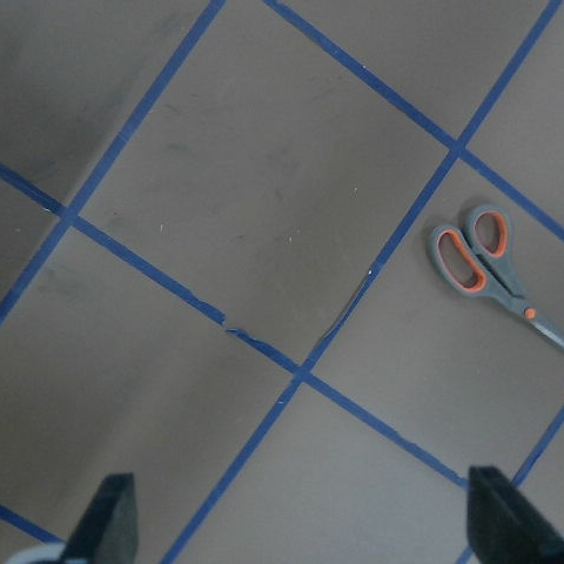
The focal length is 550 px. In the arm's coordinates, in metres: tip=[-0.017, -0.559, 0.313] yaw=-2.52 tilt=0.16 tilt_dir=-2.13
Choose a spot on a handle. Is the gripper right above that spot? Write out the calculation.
Handle: pixel (494, 253)
Spot straight below the gripper: (223, 337)
Error right in the image: about 0.242 m
Error up in the image: about 0.065 m
Image right, in the arm's axes = (cos(yaw), sin(yaw)) = (cos(-2.52), sin(-2.52)) = (-0.813, -0.582)
Image up, in the arm's axes = (-sin(yaw), cos(yaw)) = (0.582, -0.813)
Move = error right * image right + error up * image up = 0.242 * (-0.813, -0.582) + 0.065 * (0.582, -0.813) = (-0.159, -0.194) m
Goal = tip + move = (-0.017, -0.559) + (-0.159, -0.194) = (-0.176, -0.753) m
Length of the move = sqrt((-0.159)^2 + (-0.194)^2) = 0.251 m
Lined up (within 0.02 m)? 0.251 >= 0.02, so no
